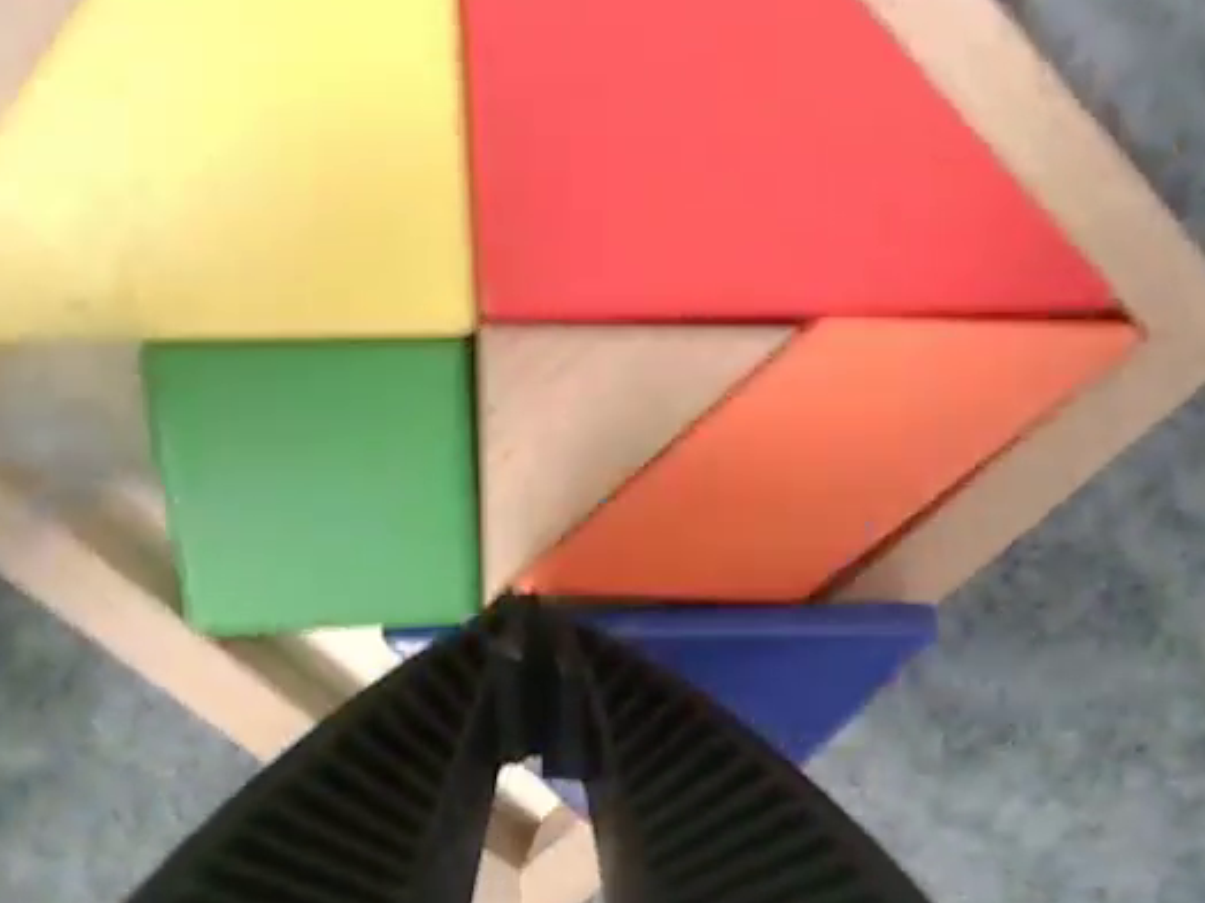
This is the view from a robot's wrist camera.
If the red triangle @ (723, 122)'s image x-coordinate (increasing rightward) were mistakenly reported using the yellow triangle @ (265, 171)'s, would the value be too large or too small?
too small

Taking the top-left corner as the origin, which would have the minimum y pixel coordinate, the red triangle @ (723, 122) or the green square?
the red triangle

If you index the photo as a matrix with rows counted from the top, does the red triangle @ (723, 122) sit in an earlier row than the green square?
yes

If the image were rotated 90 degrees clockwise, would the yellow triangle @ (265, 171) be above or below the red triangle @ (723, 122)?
above

